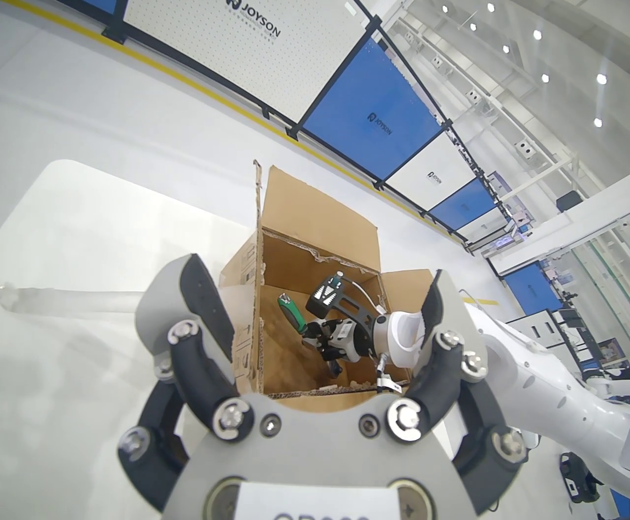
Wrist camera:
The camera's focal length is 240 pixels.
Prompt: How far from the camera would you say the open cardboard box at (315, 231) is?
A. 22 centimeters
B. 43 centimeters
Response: B. 43 centimeters

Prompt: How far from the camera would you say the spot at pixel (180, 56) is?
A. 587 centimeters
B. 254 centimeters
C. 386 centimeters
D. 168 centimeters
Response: D. 168 centimeters

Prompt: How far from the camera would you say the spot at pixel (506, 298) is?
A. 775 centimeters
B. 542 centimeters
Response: B. 542 centimeters

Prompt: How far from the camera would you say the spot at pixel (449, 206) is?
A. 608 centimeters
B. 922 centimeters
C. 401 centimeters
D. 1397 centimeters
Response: C. 401 centimeters

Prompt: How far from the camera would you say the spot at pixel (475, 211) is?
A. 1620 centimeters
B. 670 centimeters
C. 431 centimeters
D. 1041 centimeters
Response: C. 431 centimeters

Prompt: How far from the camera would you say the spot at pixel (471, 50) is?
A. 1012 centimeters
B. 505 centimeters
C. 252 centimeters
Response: B. 505 centimeters

